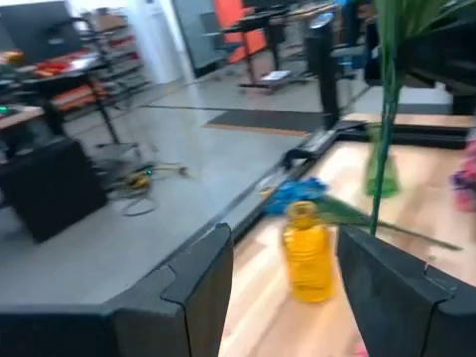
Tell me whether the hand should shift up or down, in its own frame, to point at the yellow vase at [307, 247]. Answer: It's down.
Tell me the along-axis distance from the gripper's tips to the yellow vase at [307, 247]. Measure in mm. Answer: Around 236 millimeters to go.
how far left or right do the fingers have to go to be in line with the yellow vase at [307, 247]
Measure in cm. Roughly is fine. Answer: Something like 5 centimeters right.
